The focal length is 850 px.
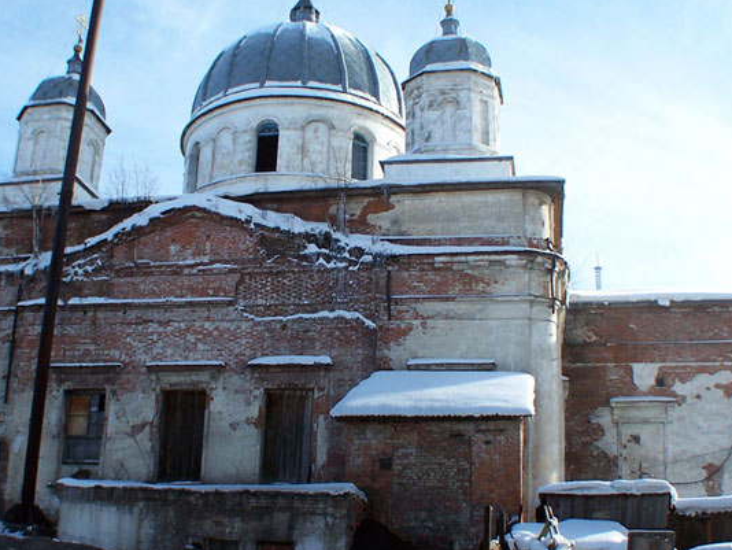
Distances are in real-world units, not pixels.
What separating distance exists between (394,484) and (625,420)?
700 centimetres

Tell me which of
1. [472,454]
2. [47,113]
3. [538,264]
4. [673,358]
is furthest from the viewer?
[47,113]

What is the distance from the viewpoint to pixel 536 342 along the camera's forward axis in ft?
49.8

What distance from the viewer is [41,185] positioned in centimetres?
2066

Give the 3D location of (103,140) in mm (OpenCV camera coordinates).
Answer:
(-6971, -3564, 22688)

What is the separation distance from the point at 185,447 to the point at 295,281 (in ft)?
12.2

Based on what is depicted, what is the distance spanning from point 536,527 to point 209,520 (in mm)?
5233

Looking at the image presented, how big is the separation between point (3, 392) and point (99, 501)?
168 inches

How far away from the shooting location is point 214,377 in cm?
1586

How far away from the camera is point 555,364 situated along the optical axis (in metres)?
15.5

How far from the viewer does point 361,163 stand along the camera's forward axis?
863 inches

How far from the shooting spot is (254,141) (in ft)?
70.0

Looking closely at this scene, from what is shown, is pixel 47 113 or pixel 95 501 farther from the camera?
pixel 47 113

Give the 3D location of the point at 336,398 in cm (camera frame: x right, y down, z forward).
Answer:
(-53, 222, 1523)

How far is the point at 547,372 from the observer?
49.7ft

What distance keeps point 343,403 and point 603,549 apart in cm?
498

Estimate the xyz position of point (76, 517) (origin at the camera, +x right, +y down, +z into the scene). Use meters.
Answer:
(-4.99, 4.17, 14.46)

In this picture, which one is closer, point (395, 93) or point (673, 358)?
point (673, 358)

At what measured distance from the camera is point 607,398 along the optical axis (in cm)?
1816

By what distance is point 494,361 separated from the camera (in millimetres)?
15076

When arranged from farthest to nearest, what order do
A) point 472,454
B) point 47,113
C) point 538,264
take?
point 47,113, point 538,264, point 472,454

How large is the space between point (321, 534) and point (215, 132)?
12.3m

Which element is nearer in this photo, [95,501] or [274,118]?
[95,501]
